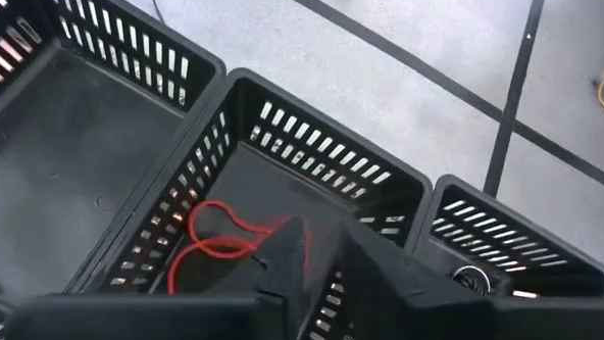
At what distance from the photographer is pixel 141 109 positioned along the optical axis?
0.612ft

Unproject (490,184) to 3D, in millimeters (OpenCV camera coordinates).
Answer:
(815, 62, 1442)

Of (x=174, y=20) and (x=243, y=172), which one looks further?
(x=174, y=20)

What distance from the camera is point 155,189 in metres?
0.129

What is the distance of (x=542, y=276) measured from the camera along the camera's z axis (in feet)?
0.652

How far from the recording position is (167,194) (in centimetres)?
13.7

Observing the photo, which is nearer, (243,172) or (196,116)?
(196,116)

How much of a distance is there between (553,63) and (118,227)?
2.240m

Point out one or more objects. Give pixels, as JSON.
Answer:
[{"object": "red rubber band", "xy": [211, 245]}]

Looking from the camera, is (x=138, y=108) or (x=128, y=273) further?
(x=138, y=108)

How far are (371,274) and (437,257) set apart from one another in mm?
160

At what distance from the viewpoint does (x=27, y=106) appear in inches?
6.72

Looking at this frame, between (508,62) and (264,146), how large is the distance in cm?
190.7

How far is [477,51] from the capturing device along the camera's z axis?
164.6 centimetres

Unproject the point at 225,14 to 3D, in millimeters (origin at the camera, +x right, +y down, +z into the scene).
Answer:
(-309, -629, 1331)

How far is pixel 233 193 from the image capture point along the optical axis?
186mm

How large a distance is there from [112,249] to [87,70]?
119 millimetres

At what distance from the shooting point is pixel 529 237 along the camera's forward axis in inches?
7.06
